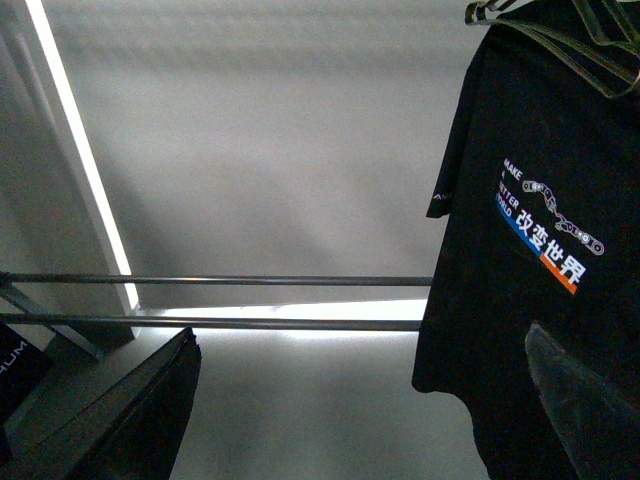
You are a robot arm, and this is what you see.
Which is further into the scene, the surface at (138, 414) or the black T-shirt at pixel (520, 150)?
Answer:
the black T-shirt at pixel (520, 150)
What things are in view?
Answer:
Dark printed fabric, straps, metal rails, a light strip, gripper fingers.
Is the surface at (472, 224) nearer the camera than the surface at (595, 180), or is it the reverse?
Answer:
the surface at (595, 180)
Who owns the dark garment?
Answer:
I can't tell from the photo who owns it.
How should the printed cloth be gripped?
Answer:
Gently, by a loose fold or edge.
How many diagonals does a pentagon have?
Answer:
A pentagon has five diagonals.
